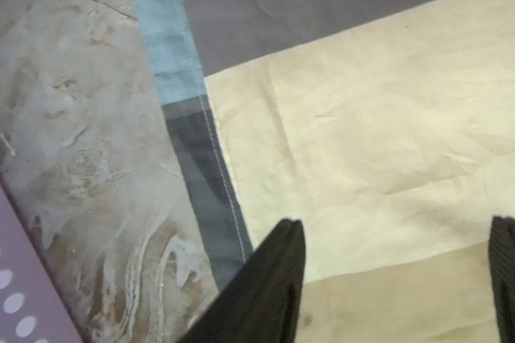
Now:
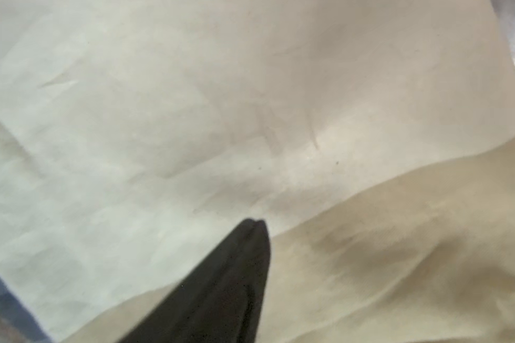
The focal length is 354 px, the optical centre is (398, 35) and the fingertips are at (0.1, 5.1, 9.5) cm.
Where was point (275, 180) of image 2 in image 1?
[456, 211]
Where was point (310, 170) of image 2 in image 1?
[479, 210]
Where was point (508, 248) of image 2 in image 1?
out of view
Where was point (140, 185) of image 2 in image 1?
[364, 195]
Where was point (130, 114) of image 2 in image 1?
[364, 146]
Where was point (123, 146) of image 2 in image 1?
[355, 166]
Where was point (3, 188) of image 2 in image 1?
[273, 178]
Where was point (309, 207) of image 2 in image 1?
[478, 234]
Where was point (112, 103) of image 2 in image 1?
[354, 137]
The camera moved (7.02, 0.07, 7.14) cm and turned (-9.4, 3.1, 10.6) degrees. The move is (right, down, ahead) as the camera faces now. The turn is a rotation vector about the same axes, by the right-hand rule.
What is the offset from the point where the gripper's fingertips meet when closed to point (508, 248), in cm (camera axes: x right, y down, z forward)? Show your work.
In image 1: out of view, so can't triangulate
Estimated depth ≈ 13.3 cm
Right of the camera ≈ 4.1 cm
Down from the camera ≈ 7.4 cm
Offset = (right, down, depth) - fingertips = (4.1, 7.4, 13.3) - (0.1, 5.1, 9.5) = (4.0, 2.3, 3.8) cm
Between the fingers? no
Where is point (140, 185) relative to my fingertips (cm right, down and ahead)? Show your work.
In image 1: (364, 195)
Lens distortion: small
Without the rotation = (364, 195) rotated by (9.4, -3.1, -10.6) degrees = (370, 135)
Parallax in x = 370 - 140 = 230 px
Pixels from centre = 370 - 398 = -28 px
Depth = (focal length · move right - pixels from centre · move ahead) / parallax = (354 · 7.02 - (-28) · 7.14) / 230 = (2485.08 - (-199.92)) / 230 = 2685 / 230 = 11.7 cm
Right of the camera ≈ -8.5 cm
Down from the camera ≈ 4.6 cm
Offset = (right, down, depth) - fingertips = (-8.5, 4.6, 11.7) - (0.1, 5.1, 9.5) = (-8.6, -0.5, 2.2) cm
Between the fingers? no
